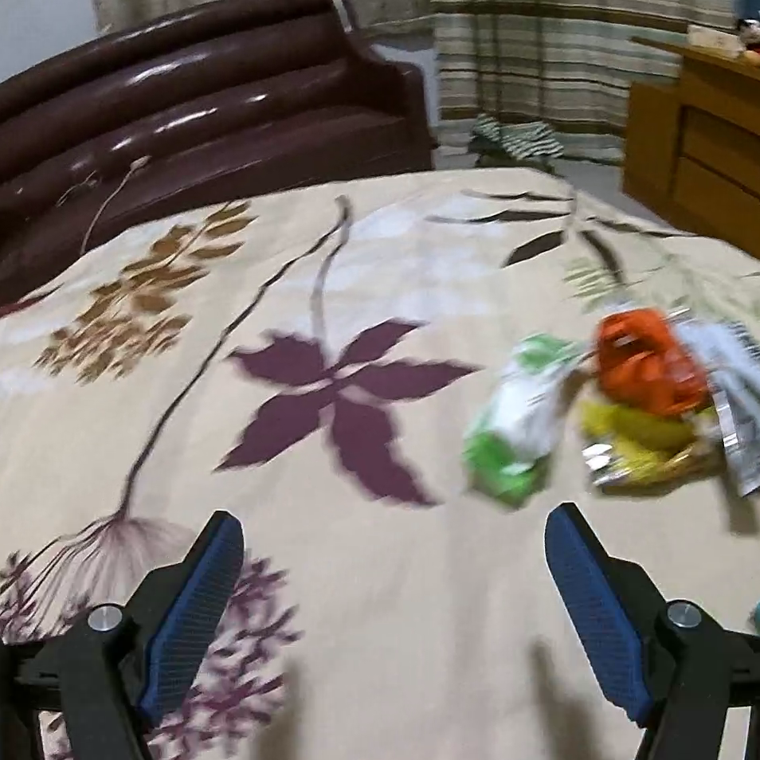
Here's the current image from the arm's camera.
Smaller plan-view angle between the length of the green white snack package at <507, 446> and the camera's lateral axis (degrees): 57
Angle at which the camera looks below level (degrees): 43
